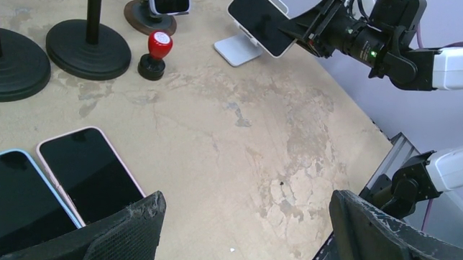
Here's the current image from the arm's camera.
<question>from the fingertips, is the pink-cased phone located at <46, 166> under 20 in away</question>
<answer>Yep</answer>
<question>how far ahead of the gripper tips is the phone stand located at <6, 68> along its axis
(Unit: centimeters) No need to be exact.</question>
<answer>Around 24 cm</answer>
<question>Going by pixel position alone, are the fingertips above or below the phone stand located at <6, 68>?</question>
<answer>Below</answer>
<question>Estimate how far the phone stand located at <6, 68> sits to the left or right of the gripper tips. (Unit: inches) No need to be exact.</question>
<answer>Left: 12 in</answer>
